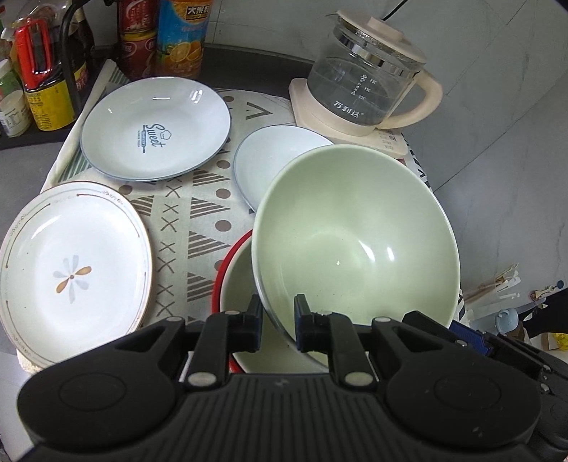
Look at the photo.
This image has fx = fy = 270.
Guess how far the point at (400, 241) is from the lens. approximately 207 mm
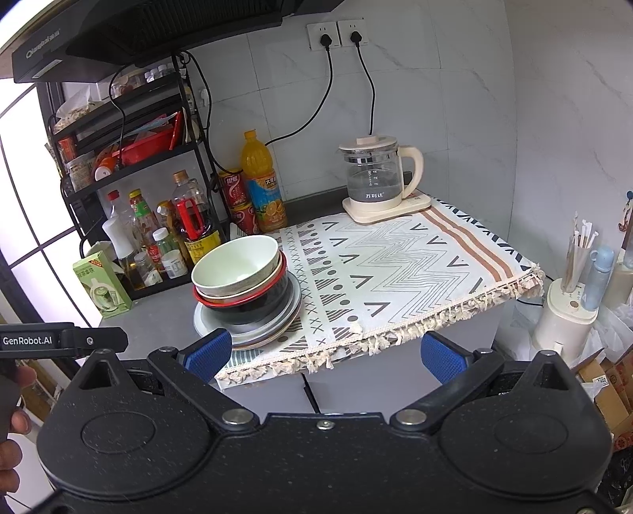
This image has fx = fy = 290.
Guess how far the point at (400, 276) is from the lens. approximately 560 mm
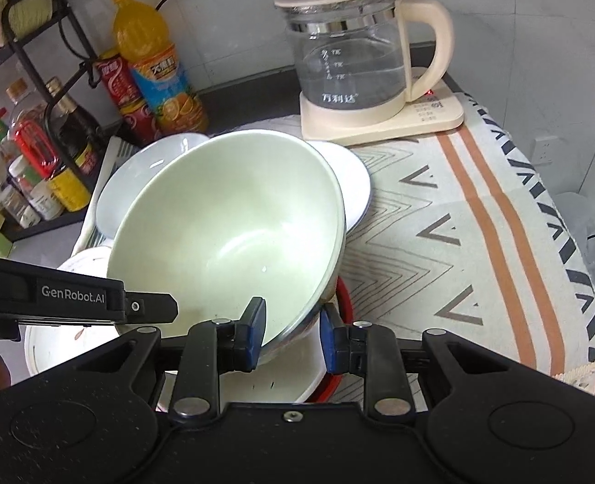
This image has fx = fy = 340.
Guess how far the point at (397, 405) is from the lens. approximately 58 mm
